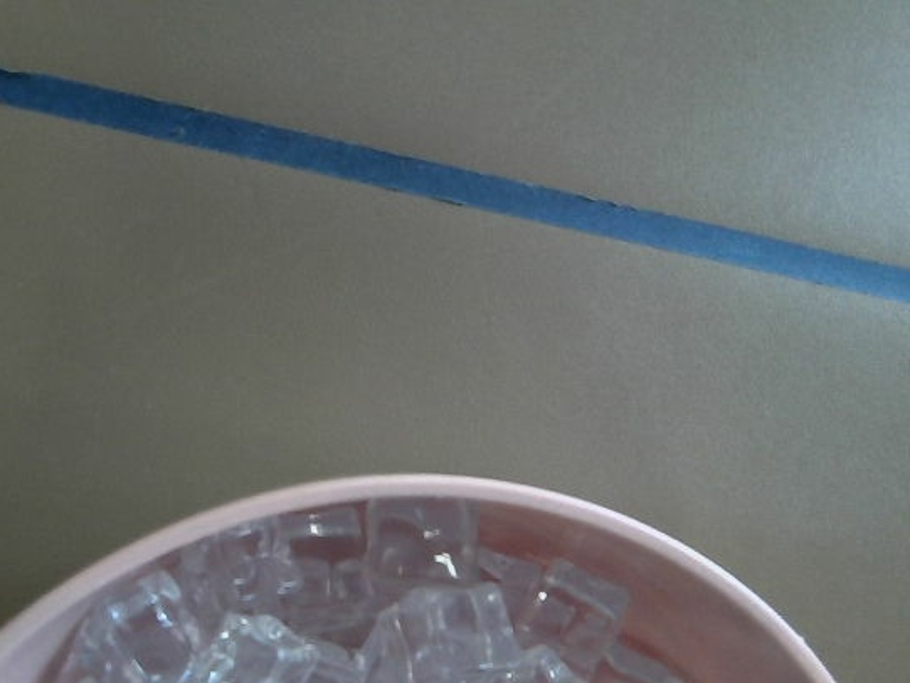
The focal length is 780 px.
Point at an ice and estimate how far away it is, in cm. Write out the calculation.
Pixel: (576, 609)
Opposite edges: (555, 649), (591, 575)
Size in the image = sqrt((591 - 555)**2 + (649 - 575)**2) = 82 px
Physical size ~ 2.0 cm
Distance = focal length * physical size / size in the image = 780 * 2.0 / 82 = 19.0 cm
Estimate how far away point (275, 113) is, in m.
0.217
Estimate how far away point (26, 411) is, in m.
0.217
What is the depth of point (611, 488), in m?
0.239
